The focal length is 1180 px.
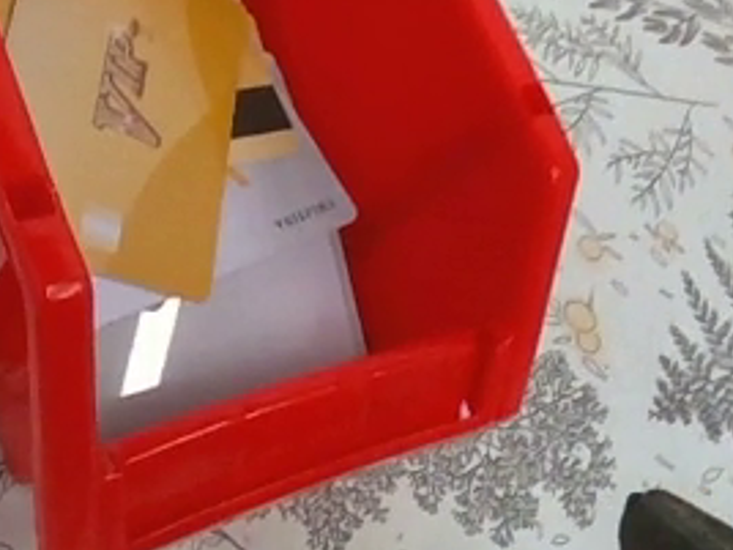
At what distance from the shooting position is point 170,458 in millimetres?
215

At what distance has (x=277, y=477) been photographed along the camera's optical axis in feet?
0.770

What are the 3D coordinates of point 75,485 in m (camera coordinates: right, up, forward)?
(-0.050, -0.036, 0.199)

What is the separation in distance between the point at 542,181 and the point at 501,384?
0.160ft

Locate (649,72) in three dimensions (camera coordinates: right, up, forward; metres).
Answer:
(0.093, 0.066, 0.400)

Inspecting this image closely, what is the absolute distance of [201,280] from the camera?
0.833 feet

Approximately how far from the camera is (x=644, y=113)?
1.281 feet

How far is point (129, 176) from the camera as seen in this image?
0.257m

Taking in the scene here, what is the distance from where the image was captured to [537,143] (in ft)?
0.802

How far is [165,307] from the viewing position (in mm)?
254

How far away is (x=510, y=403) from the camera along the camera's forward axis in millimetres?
270

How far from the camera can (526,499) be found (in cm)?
30.6

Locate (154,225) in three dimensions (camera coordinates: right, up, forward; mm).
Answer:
(-46, 10, 254)

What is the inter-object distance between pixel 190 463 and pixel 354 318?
0.265 feet
